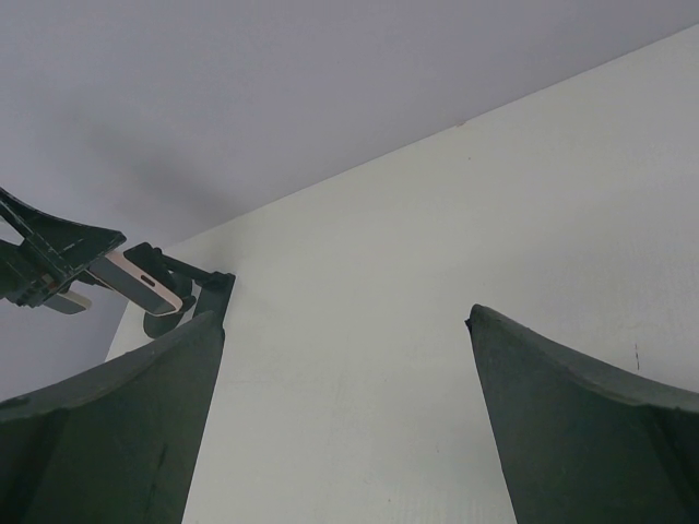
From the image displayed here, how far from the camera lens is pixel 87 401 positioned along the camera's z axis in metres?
0.075

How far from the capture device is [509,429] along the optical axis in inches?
4.52

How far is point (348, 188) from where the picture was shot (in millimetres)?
506

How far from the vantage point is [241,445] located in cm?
42.8

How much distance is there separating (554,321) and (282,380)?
0.870ft

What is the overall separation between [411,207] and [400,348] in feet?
0.475

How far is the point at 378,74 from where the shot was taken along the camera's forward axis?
398 mm

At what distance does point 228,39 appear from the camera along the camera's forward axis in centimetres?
38.8

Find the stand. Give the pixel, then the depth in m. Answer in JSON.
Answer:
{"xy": [214, 293], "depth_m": 0.587}

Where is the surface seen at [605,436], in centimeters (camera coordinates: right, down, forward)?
(4.3, 2.8, 7.1)

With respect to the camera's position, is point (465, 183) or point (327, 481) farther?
point (465, 183)

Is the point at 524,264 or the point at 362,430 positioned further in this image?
the point at 362,430

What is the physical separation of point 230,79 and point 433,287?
0.290 metres

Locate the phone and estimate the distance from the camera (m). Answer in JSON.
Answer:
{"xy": [140, 280], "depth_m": 0.487}

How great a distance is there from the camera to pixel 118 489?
8.2cm

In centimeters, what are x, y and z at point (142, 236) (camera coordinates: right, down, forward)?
(-38.5, -5.8, 78.4)

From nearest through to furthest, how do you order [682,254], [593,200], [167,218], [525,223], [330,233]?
[682,254] → [593,200] → [525,223] → [330,233] → [167,218]

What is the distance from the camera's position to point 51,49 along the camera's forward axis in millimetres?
430

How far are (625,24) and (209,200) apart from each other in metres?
0.536
